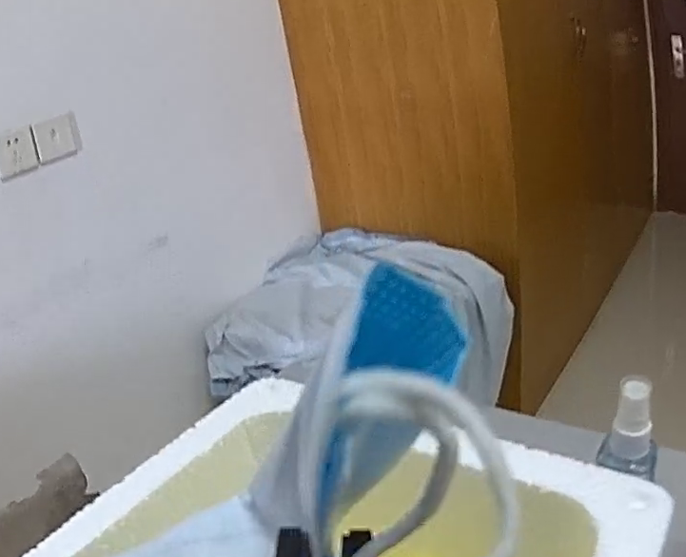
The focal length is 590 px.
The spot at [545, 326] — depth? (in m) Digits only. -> 1.604
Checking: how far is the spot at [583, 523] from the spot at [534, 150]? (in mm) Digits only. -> 1358
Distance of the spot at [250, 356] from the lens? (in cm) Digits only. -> 124.9
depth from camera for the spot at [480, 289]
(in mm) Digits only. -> 1329
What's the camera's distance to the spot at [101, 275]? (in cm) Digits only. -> 113.5
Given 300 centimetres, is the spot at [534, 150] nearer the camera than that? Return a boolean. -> True
